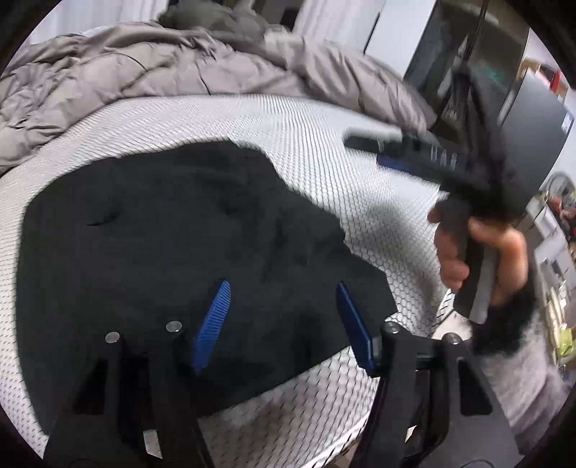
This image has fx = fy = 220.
Check whether pixel (146,88) lies at a greater depth than pixel (357,307). (yes/no)

Yes

What's the distance between pixel (207,61) and pixel (124,142)? (Unit: cm)

Approx. 41.0 centimetres

How far apart are pixel (357,307) and pixel (287,119) in real space, point to point? (Unit: cm)

Approx. 50.0 centimetres

Depth of pixel (207,61) from the viewer? (Unit: cm)

Approx. 50.7 centimetres

Let me know the depth of pixel (287,119). (Unit: cm)

Approx. 49.3 centimetres

